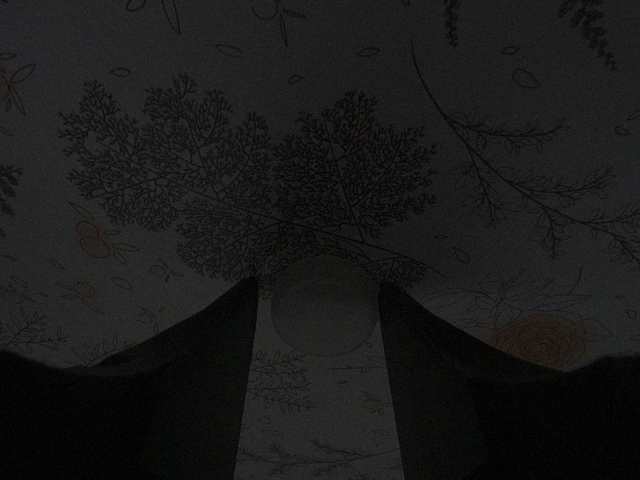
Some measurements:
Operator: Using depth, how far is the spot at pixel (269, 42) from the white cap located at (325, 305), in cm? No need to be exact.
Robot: 9
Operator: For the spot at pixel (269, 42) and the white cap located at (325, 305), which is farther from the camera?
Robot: white cap located at (325, 305)
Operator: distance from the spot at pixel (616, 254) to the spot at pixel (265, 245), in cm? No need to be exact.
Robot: 12
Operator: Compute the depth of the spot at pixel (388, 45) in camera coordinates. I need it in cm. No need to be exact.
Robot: 10
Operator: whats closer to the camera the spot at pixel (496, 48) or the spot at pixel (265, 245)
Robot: spot at pixel (496, 48)
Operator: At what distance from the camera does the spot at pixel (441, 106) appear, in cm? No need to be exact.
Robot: 11
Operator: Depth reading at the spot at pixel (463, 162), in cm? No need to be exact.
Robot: 12
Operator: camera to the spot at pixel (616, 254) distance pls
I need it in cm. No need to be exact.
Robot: 13
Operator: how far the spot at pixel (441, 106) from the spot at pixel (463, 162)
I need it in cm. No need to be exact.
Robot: 2
